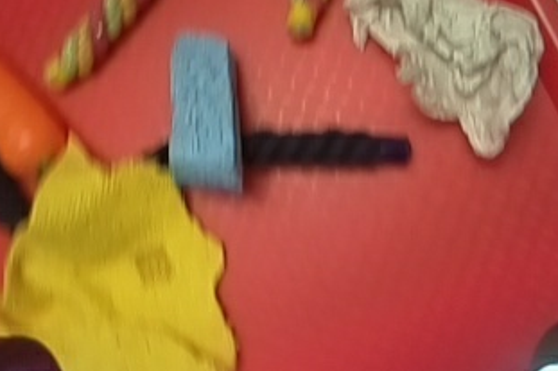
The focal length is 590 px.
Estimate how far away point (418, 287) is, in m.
0.26
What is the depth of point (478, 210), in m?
0.26
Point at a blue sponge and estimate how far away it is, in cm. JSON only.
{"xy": [207, 131], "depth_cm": 24.1}
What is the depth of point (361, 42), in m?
0.27
